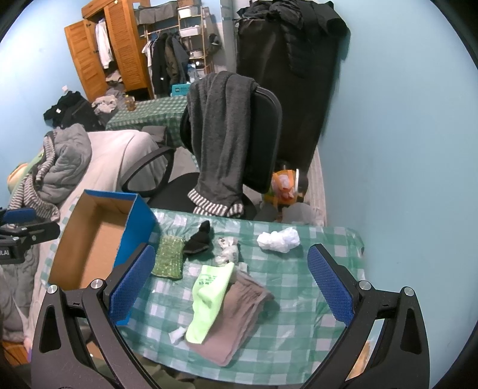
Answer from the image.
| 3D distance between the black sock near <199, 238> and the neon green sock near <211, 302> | 0.152 metres. |
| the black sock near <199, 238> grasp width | 0.046 metres. |
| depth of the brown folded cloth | 0.289 metres. |
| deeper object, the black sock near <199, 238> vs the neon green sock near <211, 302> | The black sock. |
